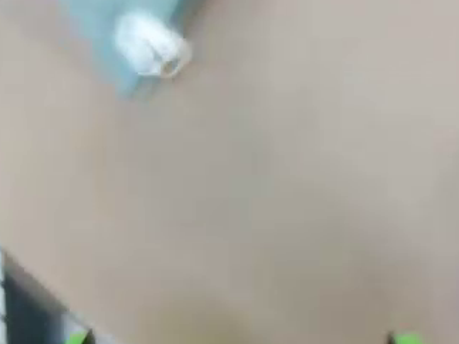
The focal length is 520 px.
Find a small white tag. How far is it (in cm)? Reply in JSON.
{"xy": [149, 44], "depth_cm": 22.9}
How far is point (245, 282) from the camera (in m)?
0.25
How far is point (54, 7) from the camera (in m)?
0.27
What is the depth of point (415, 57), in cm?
22.2
